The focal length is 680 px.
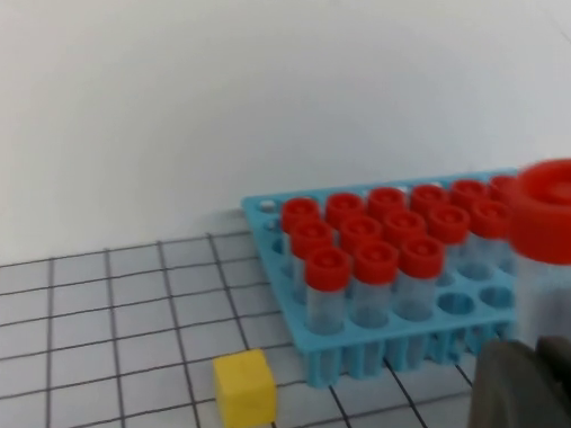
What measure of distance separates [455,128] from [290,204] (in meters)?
0.258

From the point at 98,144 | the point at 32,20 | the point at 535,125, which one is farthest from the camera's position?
the point at 535,125

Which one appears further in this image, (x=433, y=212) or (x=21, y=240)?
(x=21, y=240)

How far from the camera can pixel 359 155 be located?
66.9cm

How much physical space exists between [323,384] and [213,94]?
264 millimetres

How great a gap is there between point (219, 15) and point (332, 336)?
0.275 meters

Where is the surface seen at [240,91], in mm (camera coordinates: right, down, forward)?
(-40, -108, 602)

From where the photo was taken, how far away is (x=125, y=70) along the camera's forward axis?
56.9cm

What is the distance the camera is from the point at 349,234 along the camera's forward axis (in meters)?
0.460

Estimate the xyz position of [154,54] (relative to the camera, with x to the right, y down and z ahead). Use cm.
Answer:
(-10.8, -13.2, 56.7)

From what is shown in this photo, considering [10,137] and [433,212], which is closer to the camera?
[433,212]

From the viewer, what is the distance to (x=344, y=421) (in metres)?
0.485

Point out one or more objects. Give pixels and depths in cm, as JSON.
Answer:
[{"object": "yellow cube", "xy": [244, 389], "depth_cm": 45.9}]

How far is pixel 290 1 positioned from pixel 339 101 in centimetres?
10.6

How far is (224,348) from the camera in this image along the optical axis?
0.550 meters

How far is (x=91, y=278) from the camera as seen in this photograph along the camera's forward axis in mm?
630

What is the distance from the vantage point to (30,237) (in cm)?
63.4

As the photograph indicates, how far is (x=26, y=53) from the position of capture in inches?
21.38
